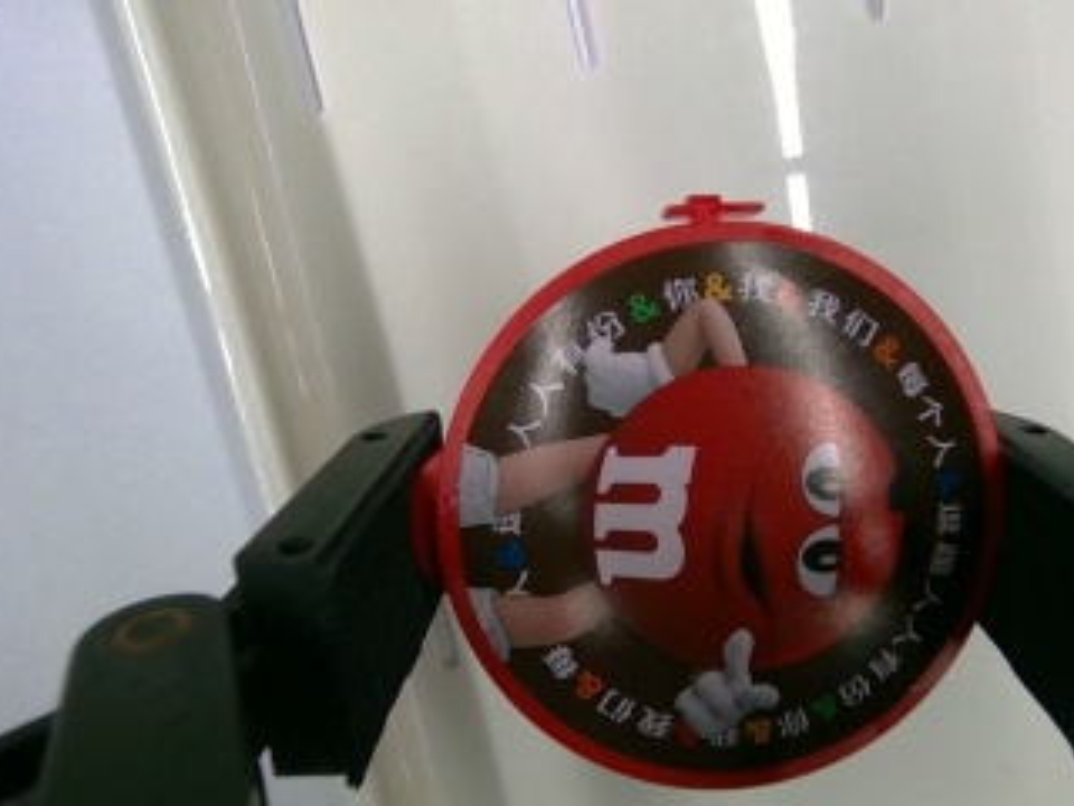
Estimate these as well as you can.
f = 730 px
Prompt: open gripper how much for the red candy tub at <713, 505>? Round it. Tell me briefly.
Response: For the red candy tub at <713, 505>, the width is 0.06 m.

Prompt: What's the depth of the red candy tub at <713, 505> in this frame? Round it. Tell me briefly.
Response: The estimated depth of the red candy tub at <713, 505> from the camera is 0.08 m.

